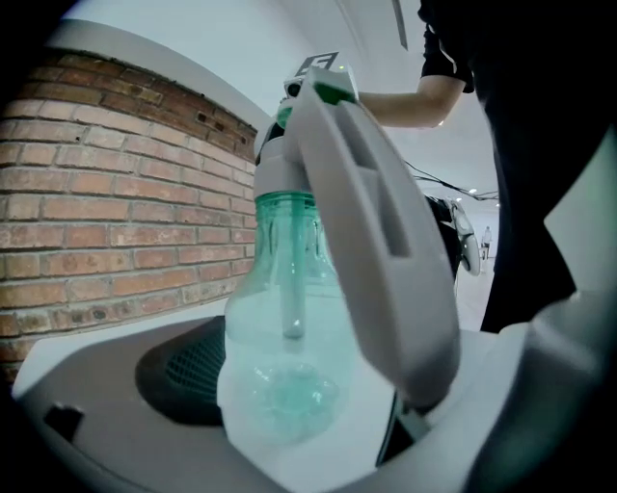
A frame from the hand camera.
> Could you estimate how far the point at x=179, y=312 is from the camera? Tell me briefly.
Approximately 30.4 centimetres.
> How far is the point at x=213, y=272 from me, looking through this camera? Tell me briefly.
Roughly 41.6 centimetres from the viewpoint.
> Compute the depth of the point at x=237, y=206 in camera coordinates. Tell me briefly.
Close to 50.0 centimetres.
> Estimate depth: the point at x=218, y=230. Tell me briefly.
It's about 43.4 centimetres away.
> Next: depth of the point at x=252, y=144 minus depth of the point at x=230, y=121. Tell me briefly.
11.2 centimetres.
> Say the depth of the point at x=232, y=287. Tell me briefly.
47.8 centimetres.
